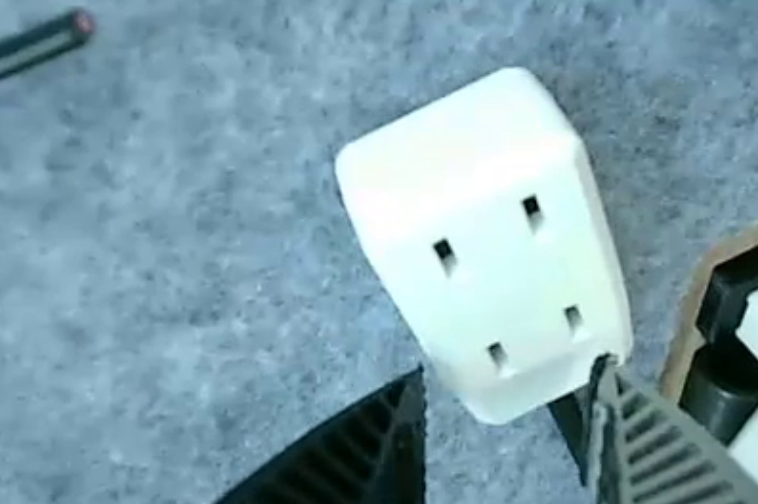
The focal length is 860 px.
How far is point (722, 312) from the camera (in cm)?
15.0
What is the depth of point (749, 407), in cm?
15.2
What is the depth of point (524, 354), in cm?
12.6
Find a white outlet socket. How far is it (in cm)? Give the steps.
Pixel: (480, 241)
Edge pixels: (395, 300), (598, 199)
Size in the image = sqrt((598 - 395)**2 + (300 - 199)**2) = 227 px
True size ~ 3.0 cm
Depth = focal length * true size / size in the image = 860 * 3.0 / 227 = 11.4 cm
